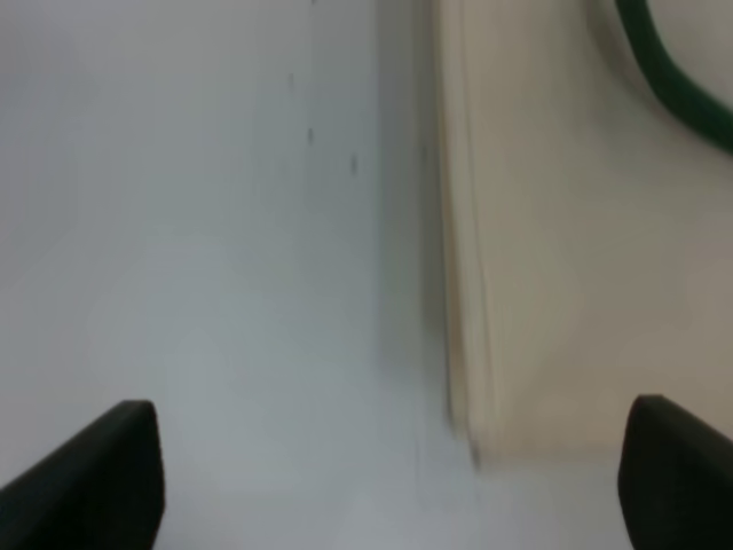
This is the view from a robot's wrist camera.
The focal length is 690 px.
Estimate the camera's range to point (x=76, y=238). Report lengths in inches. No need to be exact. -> 12 inches.
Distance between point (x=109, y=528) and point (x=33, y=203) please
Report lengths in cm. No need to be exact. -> 25 centimetres.
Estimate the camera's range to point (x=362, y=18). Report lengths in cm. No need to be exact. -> 31 centimetres.
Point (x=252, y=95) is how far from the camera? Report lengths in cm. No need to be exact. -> 31 centimetres.
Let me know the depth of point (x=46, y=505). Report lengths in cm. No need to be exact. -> 9 centimetres.
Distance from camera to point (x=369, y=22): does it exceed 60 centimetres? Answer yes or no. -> No.
